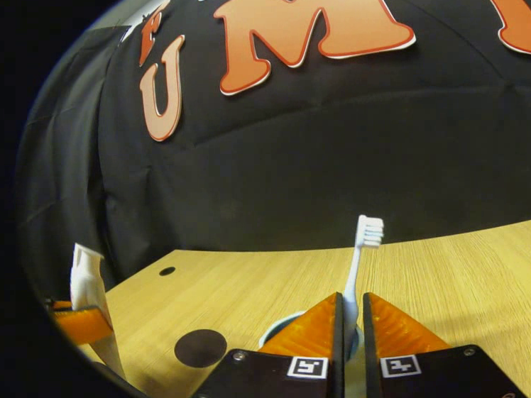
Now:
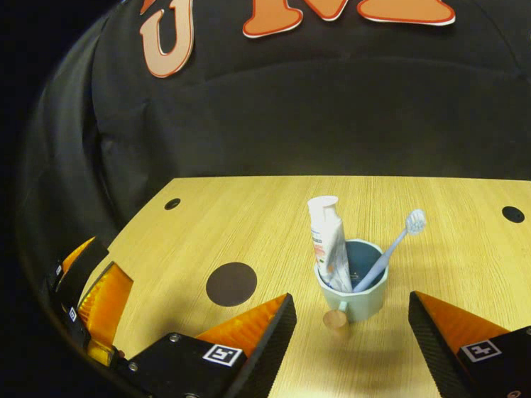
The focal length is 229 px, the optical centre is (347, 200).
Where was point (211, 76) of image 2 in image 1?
[199, 140]
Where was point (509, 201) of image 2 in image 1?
out of view
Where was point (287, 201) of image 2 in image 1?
[277, 275]
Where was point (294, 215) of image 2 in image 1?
[282, 289]
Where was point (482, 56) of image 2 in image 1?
[458, 74]
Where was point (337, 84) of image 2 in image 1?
[315, 139]
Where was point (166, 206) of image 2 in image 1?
[161, 272]
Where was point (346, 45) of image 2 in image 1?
[315, 91]
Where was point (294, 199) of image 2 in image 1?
[285, 273]
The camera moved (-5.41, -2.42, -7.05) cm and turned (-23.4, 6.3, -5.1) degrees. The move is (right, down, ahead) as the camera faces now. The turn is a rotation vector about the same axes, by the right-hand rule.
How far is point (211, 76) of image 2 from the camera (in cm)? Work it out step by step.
In image 1: (199, 140)
Lens distortion: too large to triangulate
Depth by eye ~ 34.5 cm
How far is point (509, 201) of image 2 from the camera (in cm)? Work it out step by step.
In image 1: out of view, so can't triangulate
Depth by eye ~ 40.5 cm
